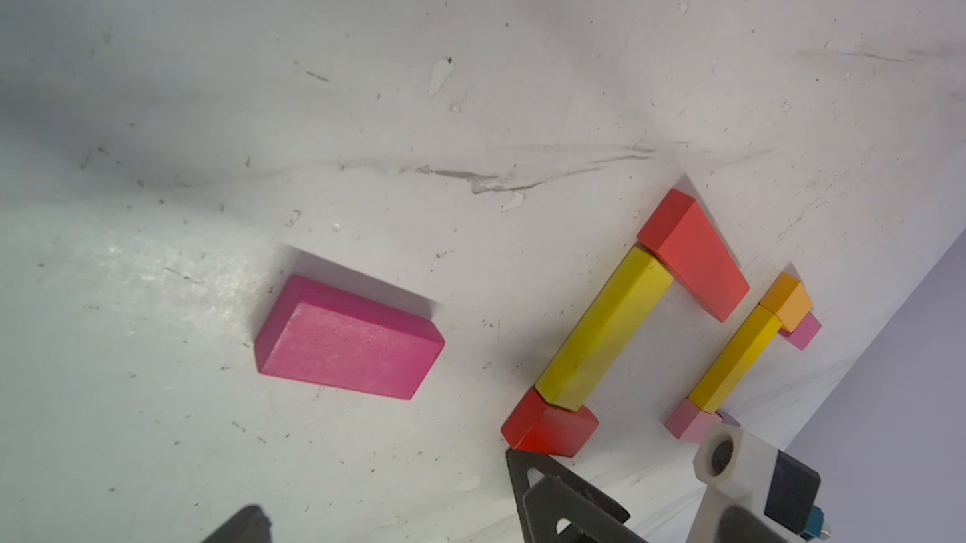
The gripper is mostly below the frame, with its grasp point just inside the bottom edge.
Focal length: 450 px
How far is the lone magenta block at (347,336) in front of your fingers, counting only the gripper's forward direction (centimeters)?

6.4 cm

Which way is the long yellow block at (606,327), left or right of the gripper jaws?

right

How far does the TCP still need to travel forward to reach the level of the long yellow block at (606,327) (centimeters)?

13.4 cm

The lone magenta block at (347,336), left or right of the fingertips, and how much (centimeters)?

left 5.1 cm

Measure how far the lone magenta block at (347,336) sits above or below the gripper's centerline in the wrist view. Answer in centimeters.

up 0.4 cm

